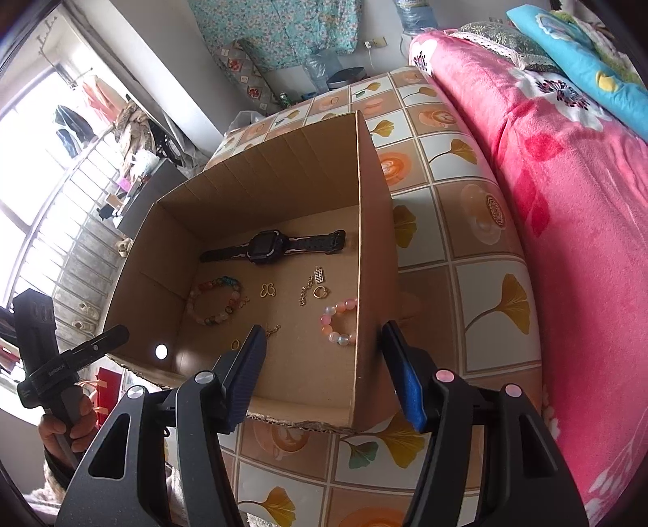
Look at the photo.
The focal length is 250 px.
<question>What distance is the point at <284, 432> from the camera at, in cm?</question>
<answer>18.8 centimeters</answer>
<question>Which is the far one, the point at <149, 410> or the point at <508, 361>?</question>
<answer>the point at <508, 361></answer>
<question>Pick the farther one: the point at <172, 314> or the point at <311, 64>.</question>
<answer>the point at <311, 64></answer>
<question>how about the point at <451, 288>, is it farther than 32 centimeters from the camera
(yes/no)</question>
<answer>no</answer>
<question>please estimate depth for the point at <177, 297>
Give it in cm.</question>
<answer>31.1 centimeters</answer>
